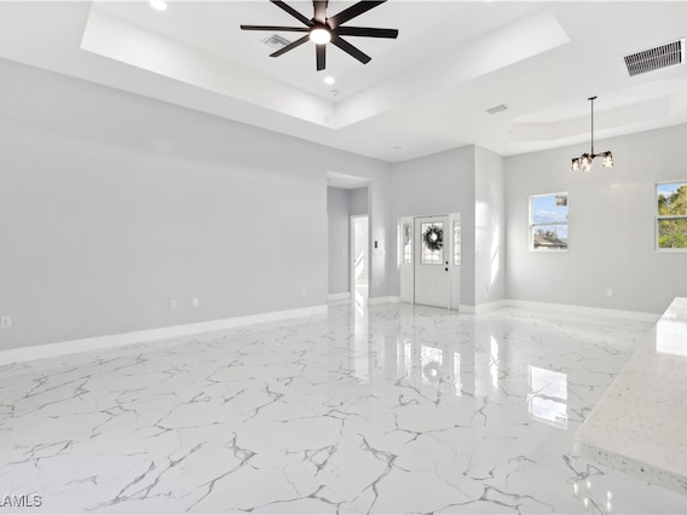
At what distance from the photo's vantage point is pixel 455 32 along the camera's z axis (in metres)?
4.08

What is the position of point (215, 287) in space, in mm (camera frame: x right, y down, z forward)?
(-2000, 464, 5601)

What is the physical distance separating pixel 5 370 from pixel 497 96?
21.6 feet

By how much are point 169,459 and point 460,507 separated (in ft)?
5.53

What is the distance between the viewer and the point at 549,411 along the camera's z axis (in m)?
2.78

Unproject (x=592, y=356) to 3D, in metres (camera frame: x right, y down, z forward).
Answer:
(2.91, 1.15, 4.17)

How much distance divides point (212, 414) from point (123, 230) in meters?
3.15

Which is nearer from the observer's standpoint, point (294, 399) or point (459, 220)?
point (294, 399)

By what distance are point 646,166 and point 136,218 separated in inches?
323

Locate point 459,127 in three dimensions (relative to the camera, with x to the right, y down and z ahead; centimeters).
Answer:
(194, -218, 599)

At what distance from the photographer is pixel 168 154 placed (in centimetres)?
512

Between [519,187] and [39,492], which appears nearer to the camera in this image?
[39,492]

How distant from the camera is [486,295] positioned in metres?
7.32

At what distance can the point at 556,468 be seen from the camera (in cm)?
209

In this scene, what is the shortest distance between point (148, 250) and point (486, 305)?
619cm

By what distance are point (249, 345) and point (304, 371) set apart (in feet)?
4.33

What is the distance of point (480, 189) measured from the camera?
7.08 metres

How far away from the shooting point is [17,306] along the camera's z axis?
4010 millimetres

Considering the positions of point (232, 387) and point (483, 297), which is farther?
point (483, 297)

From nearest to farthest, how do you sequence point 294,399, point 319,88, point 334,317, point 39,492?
point 39,492, point 294,399, point 319,88, point 334,317

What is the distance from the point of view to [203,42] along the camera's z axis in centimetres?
435

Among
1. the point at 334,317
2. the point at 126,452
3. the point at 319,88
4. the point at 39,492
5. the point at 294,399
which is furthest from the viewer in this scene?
the point at 334,317

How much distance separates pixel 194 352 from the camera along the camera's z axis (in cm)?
439
